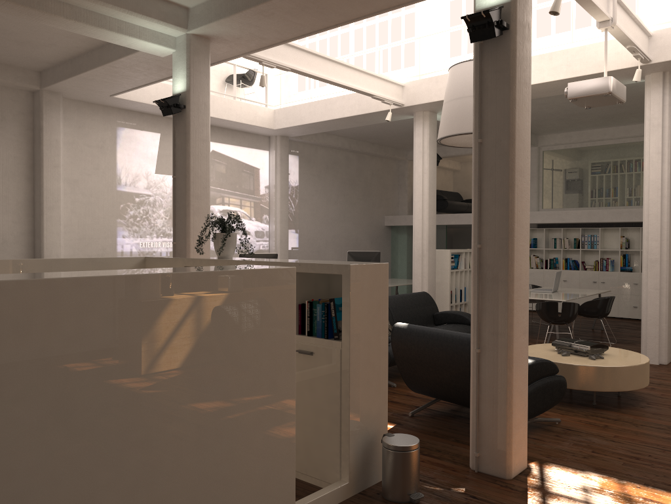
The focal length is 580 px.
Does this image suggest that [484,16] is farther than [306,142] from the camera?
No

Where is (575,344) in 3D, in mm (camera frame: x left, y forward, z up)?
(-3267, 7926, -1256)

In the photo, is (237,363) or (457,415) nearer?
(237,363)

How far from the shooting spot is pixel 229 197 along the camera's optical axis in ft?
49.9

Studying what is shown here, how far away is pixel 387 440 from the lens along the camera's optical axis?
4.79 meters

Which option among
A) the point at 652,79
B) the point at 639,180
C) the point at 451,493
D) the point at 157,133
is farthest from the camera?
the point at 639,180

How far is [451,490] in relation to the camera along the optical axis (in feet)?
16.1

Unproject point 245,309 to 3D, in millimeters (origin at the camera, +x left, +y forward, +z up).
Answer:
(604, 3894, -384)

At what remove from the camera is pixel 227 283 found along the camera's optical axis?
3776mm

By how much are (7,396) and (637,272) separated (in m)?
16.4

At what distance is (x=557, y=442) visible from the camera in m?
6.10

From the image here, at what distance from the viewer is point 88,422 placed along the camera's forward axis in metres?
3.08

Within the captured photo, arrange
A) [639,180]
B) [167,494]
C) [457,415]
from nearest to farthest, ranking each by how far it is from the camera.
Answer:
1. [167,494]
2. [457,415]
3. [639,180]

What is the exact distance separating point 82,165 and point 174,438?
33.4 feet

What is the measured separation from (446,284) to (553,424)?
277 inches

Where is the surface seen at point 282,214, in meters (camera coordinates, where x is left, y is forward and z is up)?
(1.47, 16.20, 1.05)

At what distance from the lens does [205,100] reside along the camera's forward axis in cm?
836

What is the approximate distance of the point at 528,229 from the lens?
5331mm

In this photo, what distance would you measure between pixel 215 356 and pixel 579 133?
16.0 m

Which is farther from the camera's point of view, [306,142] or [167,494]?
[306,142]

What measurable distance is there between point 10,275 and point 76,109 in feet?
33.5

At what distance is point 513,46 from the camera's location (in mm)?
5069

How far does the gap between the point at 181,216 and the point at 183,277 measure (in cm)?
495
